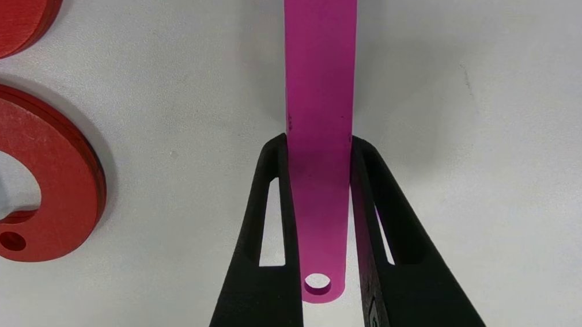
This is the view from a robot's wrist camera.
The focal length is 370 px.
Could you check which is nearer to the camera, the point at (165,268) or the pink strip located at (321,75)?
the pink strip located at (321,75)
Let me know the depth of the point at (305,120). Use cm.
~10.7 centimeters
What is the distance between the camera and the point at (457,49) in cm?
~11.9 centimeters
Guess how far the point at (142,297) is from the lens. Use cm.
~16.8 centimeters
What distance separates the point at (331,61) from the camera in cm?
~10.0 centimeters
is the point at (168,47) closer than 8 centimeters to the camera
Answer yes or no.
no
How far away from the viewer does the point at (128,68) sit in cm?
~12.0 centimeters
